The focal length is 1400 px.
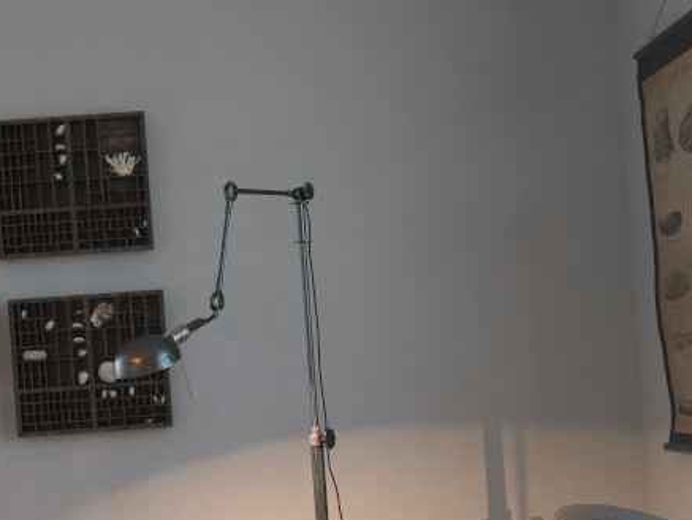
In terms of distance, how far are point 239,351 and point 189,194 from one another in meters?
0.50

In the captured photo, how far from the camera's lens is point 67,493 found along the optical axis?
417cm

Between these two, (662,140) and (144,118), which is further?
(144,118)

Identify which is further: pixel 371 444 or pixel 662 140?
pixel 371 444

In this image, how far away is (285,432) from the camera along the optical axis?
4257mm

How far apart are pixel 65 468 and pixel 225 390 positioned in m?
0.54

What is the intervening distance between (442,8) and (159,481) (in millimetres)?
1683

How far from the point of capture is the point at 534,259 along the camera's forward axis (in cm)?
438

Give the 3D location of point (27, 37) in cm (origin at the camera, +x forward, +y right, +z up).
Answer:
(428, -97, 68)

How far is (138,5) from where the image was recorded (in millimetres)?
4331

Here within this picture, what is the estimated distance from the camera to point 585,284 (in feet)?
14.4

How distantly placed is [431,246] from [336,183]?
1.14 ft

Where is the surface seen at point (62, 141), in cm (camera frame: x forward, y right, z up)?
(424, -86, 36)

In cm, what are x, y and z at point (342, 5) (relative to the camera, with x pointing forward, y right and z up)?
(440, -1, 77)

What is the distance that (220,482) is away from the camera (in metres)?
4.22

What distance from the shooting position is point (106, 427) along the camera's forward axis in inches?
163

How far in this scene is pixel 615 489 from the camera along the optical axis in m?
4.35

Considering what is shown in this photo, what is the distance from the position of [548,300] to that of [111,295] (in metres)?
1.33

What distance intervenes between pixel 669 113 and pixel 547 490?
3.93 feet

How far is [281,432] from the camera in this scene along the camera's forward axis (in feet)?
14.0
